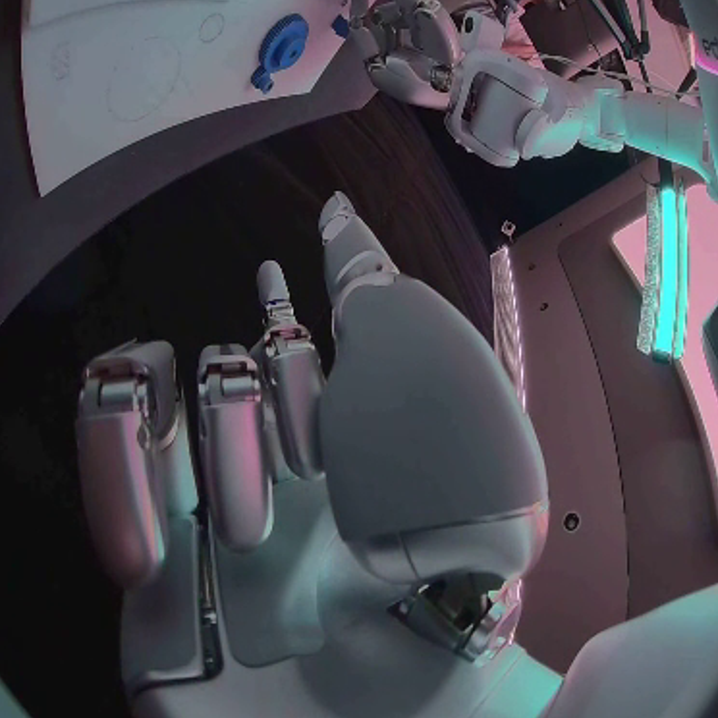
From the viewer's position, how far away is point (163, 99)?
12.8cm

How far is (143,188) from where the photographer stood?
0.647 ft

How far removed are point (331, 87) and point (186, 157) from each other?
1.028 feet

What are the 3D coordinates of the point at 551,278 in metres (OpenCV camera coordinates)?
(1.575, -0.474, 1.754)

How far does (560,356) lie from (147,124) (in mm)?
1980

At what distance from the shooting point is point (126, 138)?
12.5 centimetres

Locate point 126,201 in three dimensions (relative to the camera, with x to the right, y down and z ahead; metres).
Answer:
(-0.248, -0.128, 0.185)

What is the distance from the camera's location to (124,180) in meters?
0.162

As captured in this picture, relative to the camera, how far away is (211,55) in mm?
131

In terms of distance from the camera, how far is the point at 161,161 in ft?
0.628

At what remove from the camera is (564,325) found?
150.0 cm

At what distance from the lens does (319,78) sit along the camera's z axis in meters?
0.318

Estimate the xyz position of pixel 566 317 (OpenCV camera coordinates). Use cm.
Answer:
(147.9, -19.1, 151.2)

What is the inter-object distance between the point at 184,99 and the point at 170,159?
78mm

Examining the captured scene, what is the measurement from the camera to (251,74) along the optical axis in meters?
0.192
